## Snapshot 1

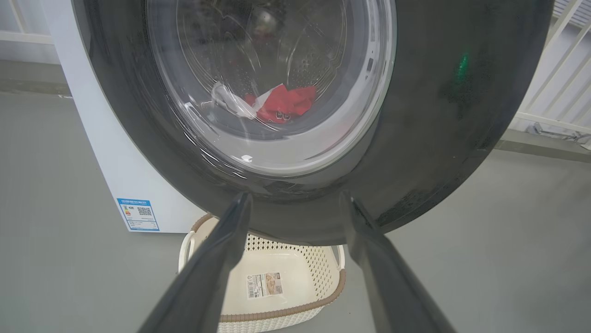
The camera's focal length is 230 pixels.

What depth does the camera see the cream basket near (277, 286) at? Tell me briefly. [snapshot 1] About 0.525 meters from the camera.
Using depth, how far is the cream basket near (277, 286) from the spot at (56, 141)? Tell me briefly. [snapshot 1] It's about 0.884 meters.
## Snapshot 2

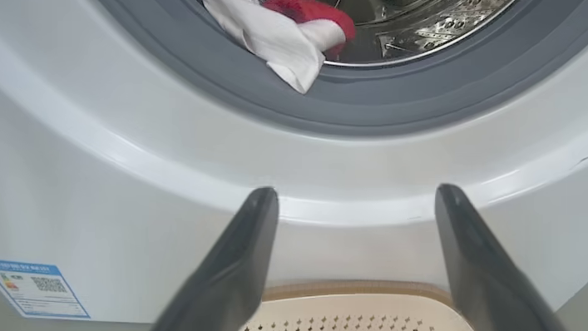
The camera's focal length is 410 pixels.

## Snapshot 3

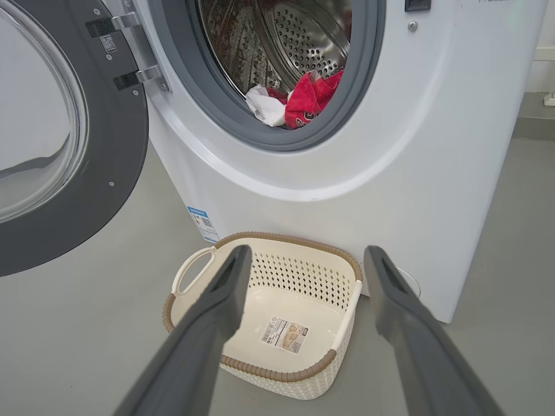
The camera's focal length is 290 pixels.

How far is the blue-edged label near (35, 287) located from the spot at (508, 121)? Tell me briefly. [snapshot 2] Looks like 0.449 meters.
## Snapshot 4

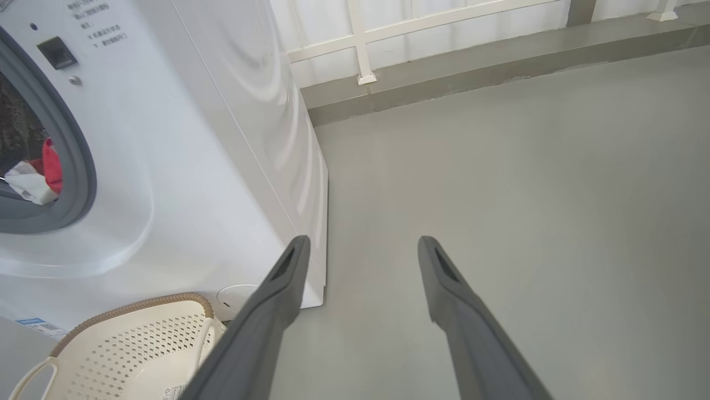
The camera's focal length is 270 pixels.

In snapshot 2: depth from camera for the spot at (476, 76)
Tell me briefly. 0.260 meters or so.
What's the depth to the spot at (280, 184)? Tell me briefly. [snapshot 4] Estimated at 0.407 meters.
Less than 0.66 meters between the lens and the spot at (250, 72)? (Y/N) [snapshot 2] Y
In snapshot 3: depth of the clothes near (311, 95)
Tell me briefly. Depth: 0.422 meters.
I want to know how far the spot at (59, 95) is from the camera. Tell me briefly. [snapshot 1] Its depth is about 0.796 meters.
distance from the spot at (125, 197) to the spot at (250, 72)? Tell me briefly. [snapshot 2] I'd say 0.134 meters.
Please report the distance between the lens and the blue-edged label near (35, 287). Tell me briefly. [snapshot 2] 0.418 meters.
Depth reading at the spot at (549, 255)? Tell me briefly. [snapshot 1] It's roughly 0.758 meters from the lens.
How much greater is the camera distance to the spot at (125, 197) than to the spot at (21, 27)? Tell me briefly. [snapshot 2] Just about 0.071 meters.
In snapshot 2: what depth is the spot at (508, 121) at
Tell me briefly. Somewhere near 0.275 meters.
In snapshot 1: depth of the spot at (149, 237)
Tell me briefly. About 0.566 meters from the camera.
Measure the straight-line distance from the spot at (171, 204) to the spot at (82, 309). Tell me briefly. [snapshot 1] Roughly 0.258 meters in a straight line.
